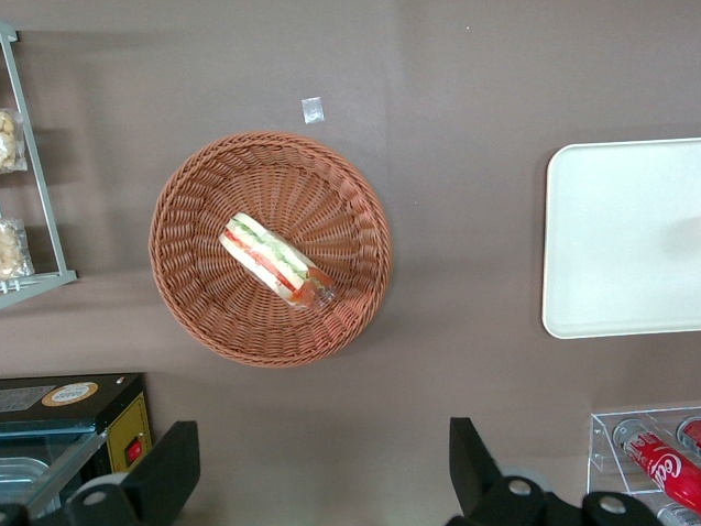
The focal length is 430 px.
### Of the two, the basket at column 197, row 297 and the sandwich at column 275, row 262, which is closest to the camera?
The sandwich

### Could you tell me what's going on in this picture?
A wicker basket holding a wrapped sandwich sits on a grey surface, with a pale tray, red bottles in a clear holder, a black and yellow appliance and a rack of packaged food around it, and dark gripper fingers at the bottom edge.

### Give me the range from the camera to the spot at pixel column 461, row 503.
13.2 centimeters

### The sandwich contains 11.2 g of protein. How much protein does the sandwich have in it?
The sandwich has 11.2 g of protein.

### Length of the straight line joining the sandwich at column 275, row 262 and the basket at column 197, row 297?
15.5 centimeters

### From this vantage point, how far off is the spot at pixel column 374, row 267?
53.4 centimeters

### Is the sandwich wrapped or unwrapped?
Wrapped in clear plastic

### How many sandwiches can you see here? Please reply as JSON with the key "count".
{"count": 1}

